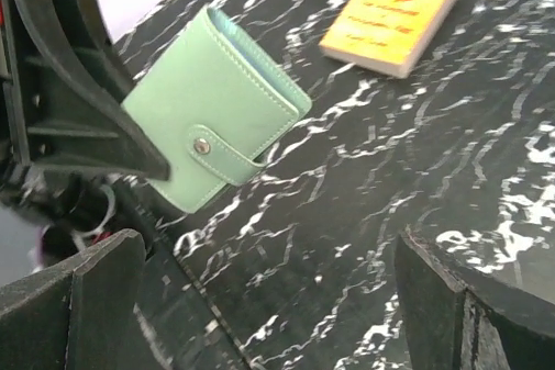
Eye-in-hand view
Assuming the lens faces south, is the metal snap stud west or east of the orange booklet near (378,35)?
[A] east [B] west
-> [A]
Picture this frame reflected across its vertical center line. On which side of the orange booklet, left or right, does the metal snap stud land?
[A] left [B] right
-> [B]
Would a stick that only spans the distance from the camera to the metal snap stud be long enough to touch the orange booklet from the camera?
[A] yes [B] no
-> [B]
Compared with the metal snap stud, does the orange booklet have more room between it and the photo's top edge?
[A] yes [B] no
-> [B]
